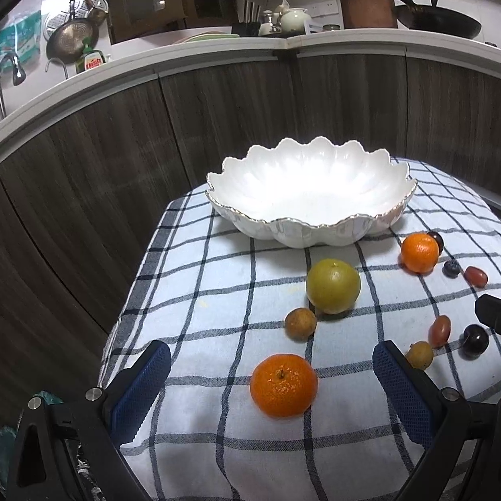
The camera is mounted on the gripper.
> In this image, would the yellow-green fruit at (x=333, y=286) be right or left of the cloth at (x=202, y=304)?
right
> Which direction, right or left, would a robot push the yellow-green fruit at (x=333, y=286) to get it to the dark round fruit at (x=437, y=239)?
right
> Moving the dark round fruit at (x=437, y=239) toward the small brown fruit at (x=301, y=323): is that a move to the left or to the right in this view?
left
